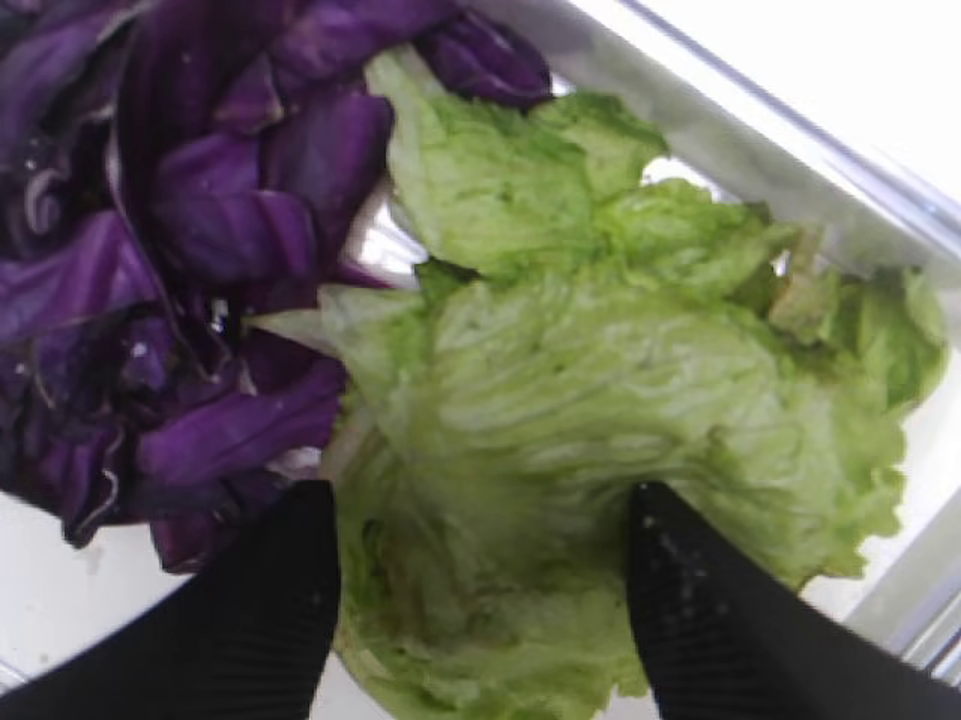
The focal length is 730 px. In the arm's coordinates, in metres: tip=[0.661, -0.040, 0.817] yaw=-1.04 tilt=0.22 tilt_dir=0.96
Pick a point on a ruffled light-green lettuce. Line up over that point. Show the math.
Ruffled light-green lettuce: pixel (599, 437)
Spot straight below the gripper: (483, 539)
Error right in the picture ≈ 0.018 m
Error up in the picture ≈ 0.019 m
Picture right, in the arm's axes = (cos(yaw), sin(yaw)) = (cos(-1.04), sin(-1.04)) = (0.506, -0.862)
Picture up, in the arm's axes = (-sin(yaw), cos(yaw)) = (0.862, 0.506)
Move = error right × picture right + error up × picture up = 0.018 × (0.506, -0.862) + 0.019 × (0.862, 0.506) = (0.025, -0.006) m
Target = tip + move = (0.661, -0.040) + (0.025, -0.006) = (0.686, -0.046) m
Distance to move = √(0.025² + (-0.006)²) = 0.026 m
Lined up already (within 0.02 m)? 0.026 ≥ 0.02, so no
